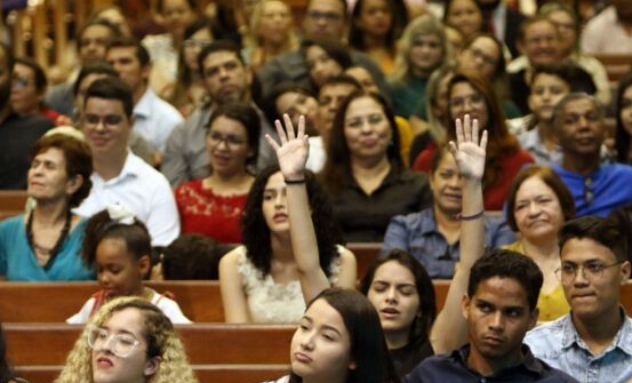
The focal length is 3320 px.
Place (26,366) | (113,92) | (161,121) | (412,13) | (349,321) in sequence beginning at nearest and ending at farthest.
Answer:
(349,321) < (26,366) < (113,92) < (161,121) < (412,13)

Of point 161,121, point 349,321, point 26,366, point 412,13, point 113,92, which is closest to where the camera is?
point 349,321

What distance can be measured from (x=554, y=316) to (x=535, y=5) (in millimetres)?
9413

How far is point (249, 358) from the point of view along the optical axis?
8831 mm

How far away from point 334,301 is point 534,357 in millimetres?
642

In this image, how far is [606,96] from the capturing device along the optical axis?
1387 centimetres

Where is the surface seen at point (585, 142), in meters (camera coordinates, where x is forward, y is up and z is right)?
(10.82, 0.16, 0.88)

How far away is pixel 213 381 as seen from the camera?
329 inches

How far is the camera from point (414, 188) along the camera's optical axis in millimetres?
10731

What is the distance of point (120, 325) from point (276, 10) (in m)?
7.24

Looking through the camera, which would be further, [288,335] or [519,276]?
[288,335]

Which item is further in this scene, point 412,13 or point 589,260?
point 412,13

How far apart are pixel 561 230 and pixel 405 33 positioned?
5.85 m

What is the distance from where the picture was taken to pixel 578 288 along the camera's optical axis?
793 cm

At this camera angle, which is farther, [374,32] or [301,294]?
[374,32]

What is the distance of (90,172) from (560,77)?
2918mm

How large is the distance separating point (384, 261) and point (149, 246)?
100 centimetres

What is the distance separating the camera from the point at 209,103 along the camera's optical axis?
499 inches

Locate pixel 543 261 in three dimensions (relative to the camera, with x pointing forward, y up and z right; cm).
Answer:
(904, -19, 62)

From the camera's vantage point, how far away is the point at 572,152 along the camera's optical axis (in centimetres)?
1089

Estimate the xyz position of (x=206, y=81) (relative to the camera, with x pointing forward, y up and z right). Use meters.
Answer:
(12.90, 0.43, -0.43)

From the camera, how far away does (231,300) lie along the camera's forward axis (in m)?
9.24

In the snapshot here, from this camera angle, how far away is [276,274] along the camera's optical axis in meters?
9.32
